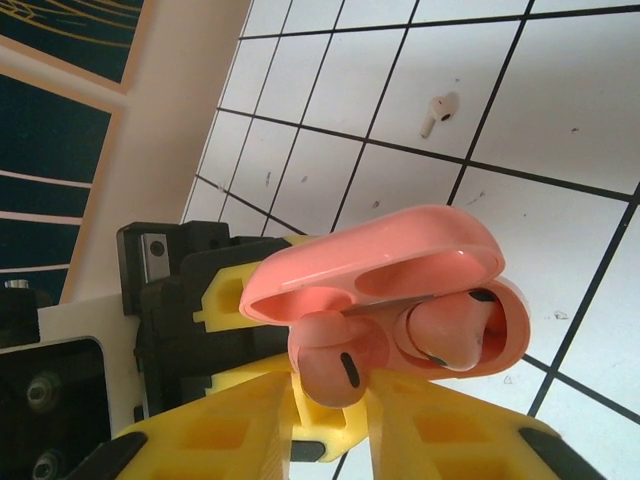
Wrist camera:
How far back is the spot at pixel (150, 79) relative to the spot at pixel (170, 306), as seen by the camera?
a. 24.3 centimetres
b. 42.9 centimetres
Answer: b
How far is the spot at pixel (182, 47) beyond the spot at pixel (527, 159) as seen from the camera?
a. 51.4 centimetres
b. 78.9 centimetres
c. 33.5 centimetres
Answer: c
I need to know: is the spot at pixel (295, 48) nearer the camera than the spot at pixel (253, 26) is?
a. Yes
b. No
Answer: a
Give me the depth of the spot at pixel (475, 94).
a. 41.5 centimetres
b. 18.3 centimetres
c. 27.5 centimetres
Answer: c
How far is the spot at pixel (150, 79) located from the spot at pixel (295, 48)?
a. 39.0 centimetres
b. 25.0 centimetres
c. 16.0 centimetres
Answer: b
